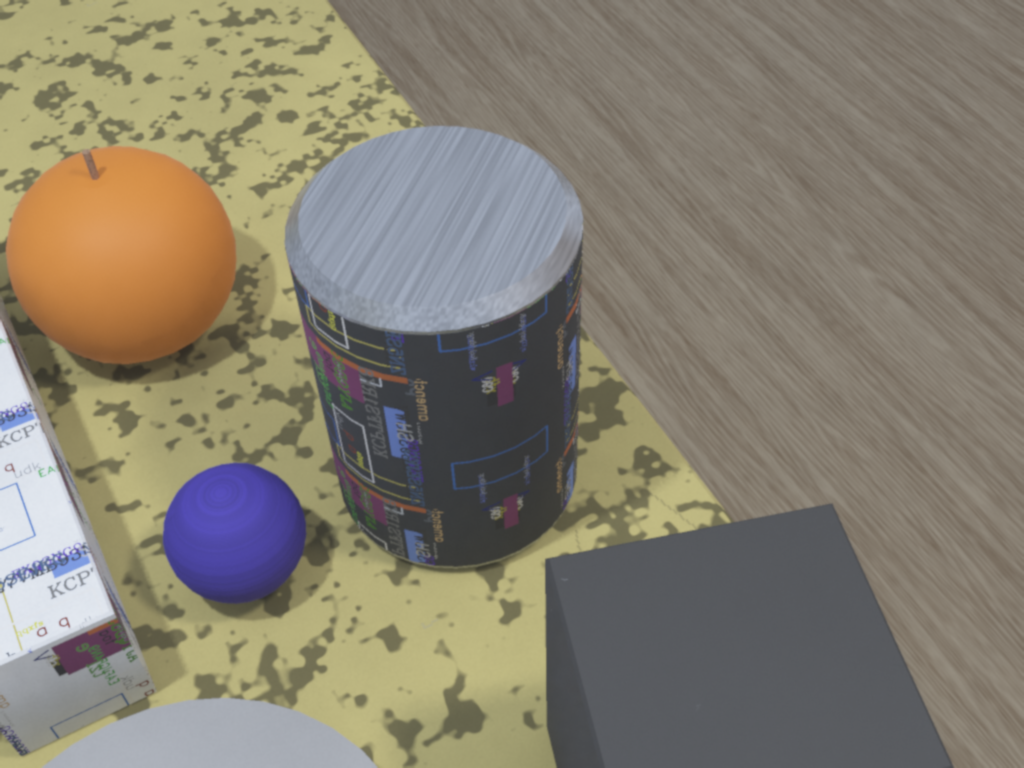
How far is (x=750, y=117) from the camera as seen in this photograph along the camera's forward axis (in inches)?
60.34

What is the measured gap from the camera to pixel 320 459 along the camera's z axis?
1.271 feet

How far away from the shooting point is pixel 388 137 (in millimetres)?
317

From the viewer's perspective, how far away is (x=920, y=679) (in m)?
1.034

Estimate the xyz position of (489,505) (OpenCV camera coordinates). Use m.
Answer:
(-0.006, 0.033, 0.334)

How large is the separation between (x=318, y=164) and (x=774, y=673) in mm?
308

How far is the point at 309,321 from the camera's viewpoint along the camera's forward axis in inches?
11.77

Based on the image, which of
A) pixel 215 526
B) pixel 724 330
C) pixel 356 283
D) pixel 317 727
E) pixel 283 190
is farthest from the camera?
pixel 724 330

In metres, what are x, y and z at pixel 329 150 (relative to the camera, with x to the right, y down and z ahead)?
(-0.073, -0.094, 0.488)

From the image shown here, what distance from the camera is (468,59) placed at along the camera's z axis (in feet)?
5.342

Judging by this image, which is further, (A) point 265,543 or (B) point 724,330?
(B) point 724,330

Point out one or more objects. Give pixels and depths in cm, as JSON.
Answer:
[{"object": "can", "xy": [444, 338], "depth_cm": 28.0}]

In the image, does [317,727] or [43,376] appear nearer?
[317,727]

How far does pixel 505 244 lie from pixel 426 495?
77 mm

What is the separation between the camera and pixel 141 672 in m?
0.326

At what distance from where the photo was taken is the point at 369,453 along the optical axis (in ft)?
1.058

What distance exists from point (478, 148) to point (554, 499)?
10.5cm

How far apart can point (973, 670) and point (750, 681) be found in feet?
2.913
